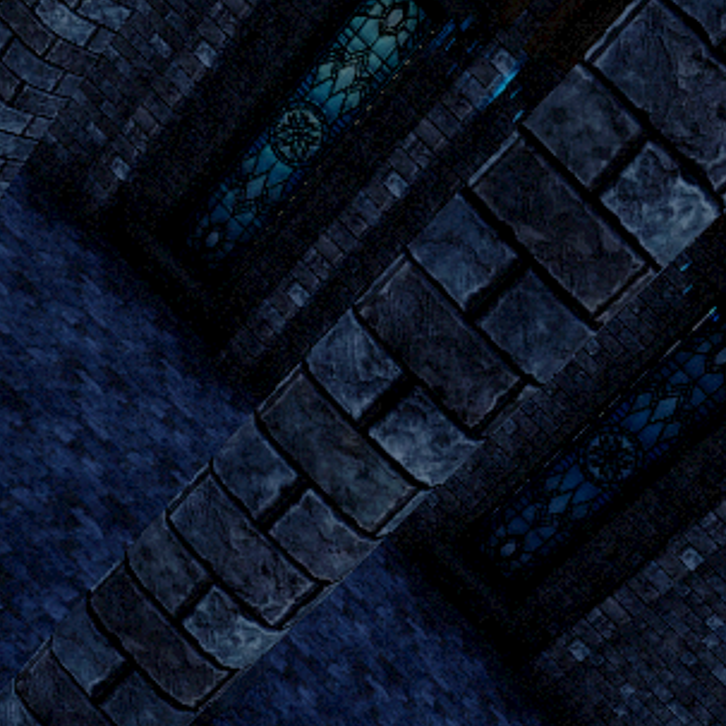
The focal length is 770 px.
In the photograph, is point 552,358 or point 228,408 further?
point 228,408

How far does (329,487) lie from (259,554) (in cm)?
29

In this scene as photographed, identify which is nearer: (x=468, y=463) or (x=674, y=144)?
(x=674, y=144)

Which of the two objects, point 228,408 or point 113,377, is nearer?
point 113,377

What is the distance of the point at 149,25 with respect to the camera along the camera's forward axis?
11.0m

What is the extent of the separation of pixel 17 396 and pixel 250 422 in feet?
20.9

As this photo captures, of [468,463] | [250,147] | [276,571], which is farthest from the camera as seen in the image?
[250,147]

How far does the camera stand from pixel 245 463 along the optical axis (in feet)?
7.03

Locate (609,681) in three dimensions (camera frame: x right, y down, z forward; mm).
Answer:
(3289, 4254, 9554)

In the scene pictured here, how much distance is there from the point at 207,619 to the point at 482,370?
108 centimetres

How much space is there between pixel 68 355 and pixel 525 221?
7912mm

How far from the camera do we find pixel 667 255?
69.9 inches

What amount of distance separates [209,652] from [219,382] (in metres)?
8.71

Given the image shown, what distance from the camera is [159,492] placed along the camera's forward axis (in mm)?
8111

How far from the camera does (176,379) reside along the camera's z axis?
10.1m

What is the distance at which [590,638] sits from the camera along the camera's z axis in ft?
31.3

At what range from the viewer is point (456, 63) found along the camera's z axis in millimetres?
9823

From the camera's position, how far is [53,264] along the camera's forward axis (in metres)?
10.2

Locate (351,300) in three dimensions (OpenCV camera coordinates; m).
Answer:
(-0.10, -0.81, 10.58)

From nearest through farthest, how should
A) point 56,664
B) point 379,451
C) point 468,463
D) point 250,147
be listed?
point 379,451, point 56,664, point 468,463, point 250,147

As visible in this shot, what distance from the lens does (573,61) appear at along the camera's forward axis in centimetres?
907

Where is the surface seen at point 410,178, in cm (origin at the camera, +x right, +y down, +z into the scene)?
(66, -229, 987)

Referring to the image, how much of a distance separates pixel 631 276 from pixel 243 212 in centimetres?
993
